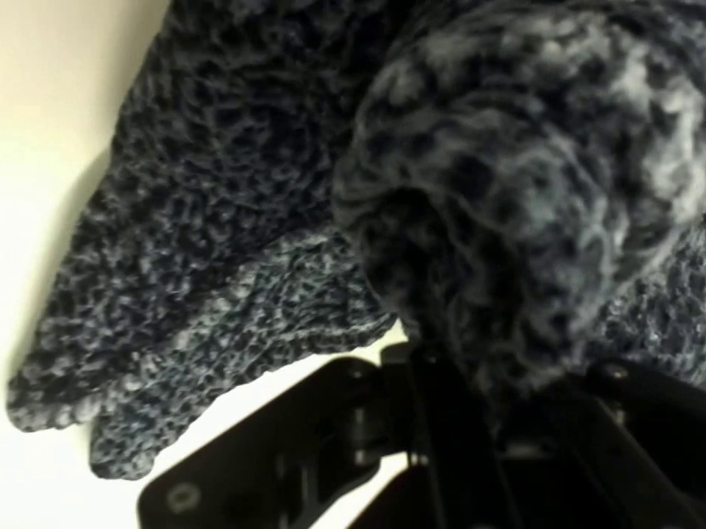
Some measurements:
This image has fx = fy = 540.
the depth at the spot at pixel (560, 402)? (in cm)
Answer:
10.2 centimeters.
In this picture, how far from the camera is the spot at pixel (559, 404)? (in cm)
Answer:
About 10.1 centimeters.
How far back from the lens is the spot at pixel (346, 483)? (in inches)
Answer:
Approximately 4.6 inches.
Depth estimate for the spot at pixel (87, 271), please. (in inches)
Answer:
Its depth is about 9.5 inches.
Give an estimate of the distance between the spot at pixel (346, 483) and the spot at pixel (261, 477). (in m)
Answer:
Around 0.034 meters.
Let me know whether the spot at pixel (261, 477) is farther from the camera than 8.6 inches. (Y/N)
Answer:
N
